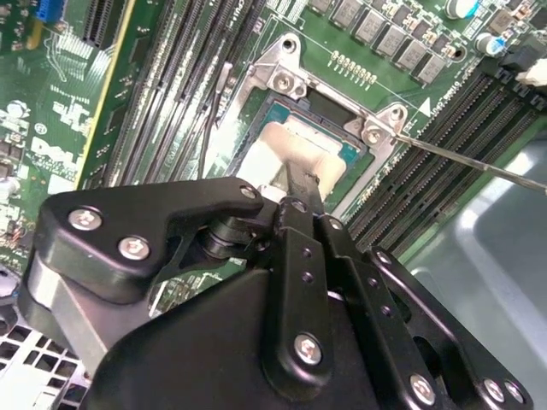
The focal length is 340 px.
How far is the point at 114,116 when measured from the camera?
13.5 cm

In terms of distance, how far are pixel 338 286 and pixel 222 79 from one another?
9.7 centimetres

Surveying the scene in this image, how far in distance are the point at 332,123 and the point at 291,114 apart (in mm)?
20

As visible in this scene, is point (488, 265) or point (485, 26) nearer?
point (485, 26)

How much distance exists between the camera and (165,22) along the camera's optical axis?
5.22 inches

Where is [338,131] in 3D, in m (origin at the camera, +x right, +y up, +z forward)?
(0.030, 0.032, 0.152)

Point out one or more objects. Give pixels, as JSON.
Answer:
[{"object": "thin lever wire", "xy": [479, 163]}]

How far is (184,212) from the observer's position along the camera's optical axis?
0.090 m

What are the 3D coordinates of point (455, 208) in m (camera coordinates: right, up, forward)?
(0.096, -0.003, 0.176)

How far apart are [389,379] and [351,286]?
0.098 ft

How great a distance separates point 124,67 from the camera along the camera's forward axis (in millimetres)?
121

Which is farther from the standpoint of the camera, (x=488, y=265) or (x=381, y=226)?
(x=381, y=226)

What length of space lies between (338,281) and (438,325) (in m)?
0.033

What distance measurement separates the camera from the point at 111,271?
0.213 feet

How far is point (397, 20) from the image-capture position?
0.131 meters

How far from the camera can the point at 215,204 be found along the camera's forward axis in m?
0.101

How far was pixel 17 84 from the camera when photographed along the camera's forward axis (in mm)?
147

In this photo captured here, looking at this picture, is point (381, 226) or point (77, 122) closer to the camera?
point (77, 122)
